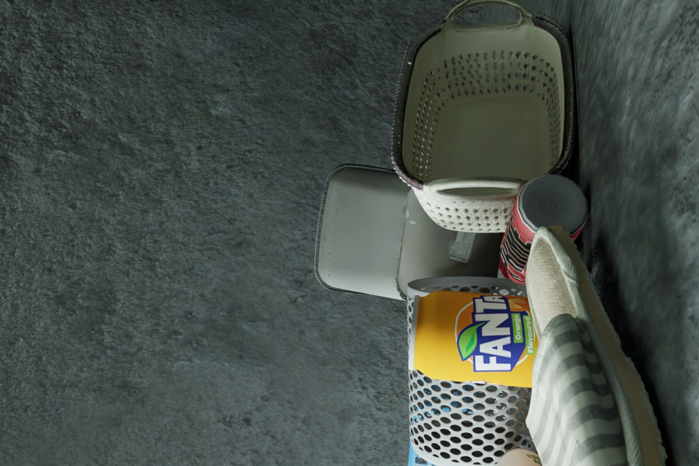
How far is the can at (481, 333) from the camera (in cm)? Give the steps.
Endpoints: (409, 340), (537, 341)
Real size ≈ 11.5 cm
Apparent size = √((537 − 409)² + (341 − 340)²) = 128 px
Focal length ≈ 590 px
Distance = focal length × real size / apparent size = 590 × 11.5 / 128 = 53.0 cm
